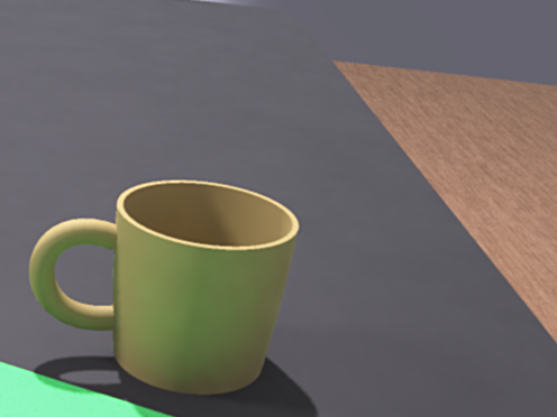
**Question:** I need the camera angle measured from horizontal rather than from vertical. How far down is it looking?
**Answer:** 20°

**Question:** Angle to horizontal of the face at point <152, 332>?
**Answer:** 85°

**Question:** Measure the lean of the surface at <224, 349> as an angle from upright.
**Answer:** 5°

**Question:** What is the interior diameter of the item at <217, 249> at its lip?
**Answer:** 2.6in

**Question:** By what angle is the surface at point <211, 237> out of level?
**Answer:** 87°

